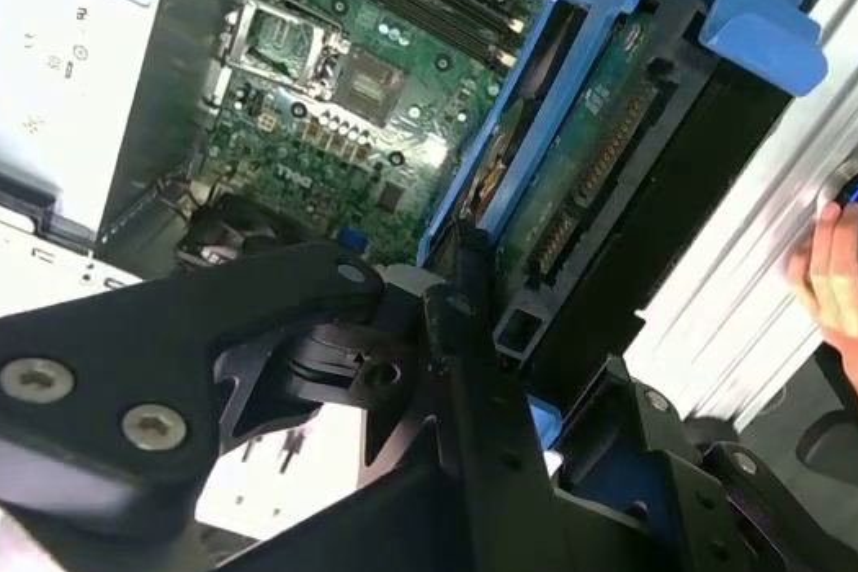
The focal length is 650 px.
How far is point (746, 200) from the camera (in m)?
0.516
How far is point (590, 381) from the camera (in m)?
0.131
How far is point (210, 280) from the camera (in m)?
0.091
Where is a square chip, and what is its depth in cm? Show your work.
Position in the image: (371, 82)
Opposite edges: (341, 72), (398, 100)
Size in pixels = sqrt((398 - 341)^2 + (100 - 72)^2) = 64 px
Real size: about 4.2 cm
Distance from the camera = focal length * real size / size in pixels = 650 * 4.2 / 64 = 42.7 cm
